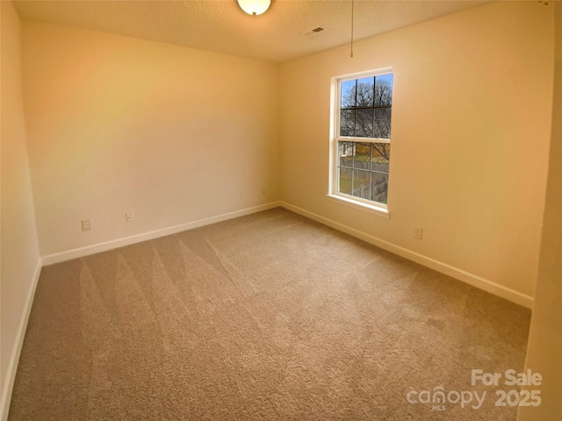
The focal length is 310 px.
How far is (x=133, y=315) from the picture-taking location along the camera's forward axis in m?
2.31

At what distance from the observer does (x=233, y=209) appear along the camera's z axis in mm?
4602

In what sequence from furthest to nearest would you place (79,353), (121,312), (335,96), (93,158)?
(335,96) > (93,158) > (121,312) > (79,353)

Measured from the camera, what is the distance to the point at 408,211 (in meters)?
3.21

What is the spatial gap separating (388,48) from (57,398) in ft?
12.3

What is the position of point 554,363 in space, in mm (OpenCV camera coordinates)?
(647, 363, 729)

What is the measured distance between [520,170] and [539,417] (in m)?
2.11

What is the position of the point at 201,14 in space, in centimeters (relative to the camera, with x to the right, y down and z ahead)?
(-68, -167, 263)

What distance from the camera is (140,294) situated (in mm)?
2605

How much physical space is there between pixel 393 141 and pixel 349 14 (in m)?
1.27

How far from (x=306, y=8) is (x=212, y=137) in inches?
83.8

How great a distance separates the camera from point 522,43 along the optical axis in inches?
87.4

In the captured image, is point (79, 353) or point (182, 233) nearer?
point (79, 353)

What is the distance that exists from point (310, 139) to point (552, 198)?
3.70m

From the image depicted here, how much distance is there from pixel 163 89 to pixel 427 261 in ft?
11.5

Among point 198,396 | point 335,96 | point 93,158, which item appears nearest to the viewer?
point 198,396

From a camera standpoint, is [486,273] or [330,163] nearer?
[486,273]

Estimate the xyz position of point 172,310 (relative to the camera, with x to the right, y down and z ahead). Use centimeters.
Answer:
(-84, 77, 238)

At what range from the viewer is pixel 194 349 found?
196 centimetres

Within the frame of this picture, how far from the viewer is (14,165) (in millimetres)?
2332

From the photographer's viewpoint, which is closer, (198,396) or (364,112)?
(198,396)

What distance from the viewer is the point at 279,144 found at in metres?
4.92

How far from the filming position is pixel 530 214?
2318mm
